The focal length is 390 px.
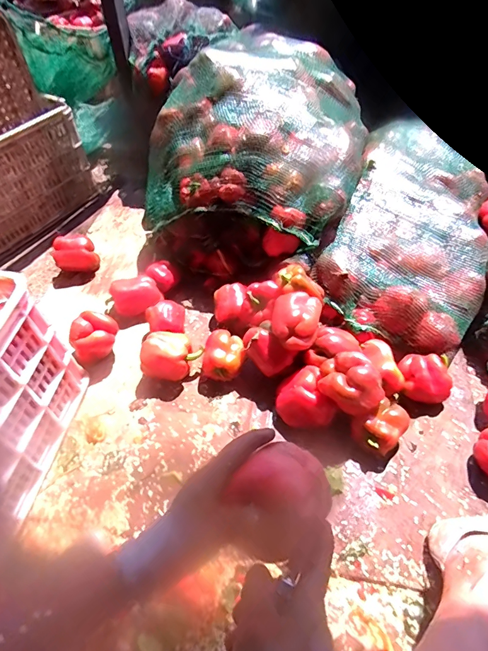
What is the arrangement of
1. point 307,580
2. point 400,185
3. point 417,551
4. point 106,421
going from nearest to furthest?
point 307,580, point 417,551, point 106,421, point 400,185

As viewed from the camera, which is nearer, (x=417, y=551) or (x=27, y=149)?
(x=417, y=551)

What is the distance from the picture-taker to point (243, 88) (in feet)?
2.961

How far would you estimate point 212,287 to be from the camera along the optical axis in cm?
101.8

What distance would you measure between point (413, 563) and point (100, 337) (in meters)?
0.701

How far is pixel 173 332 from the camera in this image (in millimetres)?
851

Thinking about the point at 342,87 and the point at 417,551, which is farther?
the point at 342,87

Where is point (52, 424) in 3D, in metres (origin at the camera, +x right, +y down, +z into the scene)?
(-0.363, 0.189, 0.735)

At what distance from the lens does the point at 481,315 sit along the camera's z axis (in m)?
0.842

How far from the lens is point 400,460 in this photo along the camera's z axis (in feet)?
2.348

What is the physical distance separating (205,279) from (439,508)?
2.327 feet

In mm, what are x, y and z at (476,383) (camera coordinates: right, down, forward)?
(496, 123, 825)

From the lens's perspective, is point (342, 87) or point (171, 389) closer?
point (171, 389)

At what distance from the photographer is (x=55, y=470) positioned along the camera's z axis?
0.714 m

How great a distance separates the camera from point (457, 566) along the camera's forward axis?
542mm

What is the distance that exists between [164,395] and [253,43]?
92.7cm

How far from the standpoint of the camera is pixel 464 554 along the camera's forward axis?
54.9 cm

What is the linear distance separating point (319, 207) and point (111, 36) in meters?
0.907

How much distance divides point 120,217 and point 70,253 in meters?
0.288

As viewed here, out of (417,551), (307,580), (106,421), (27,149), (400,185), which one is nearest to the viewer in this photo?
(307,580)

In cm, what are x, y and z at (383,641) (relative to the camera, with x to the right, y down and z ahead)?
(20.0, 45.4, 55.8)

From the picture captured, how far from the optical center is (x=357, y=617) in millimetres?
582

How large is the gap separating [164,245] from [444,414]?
779 millimetres
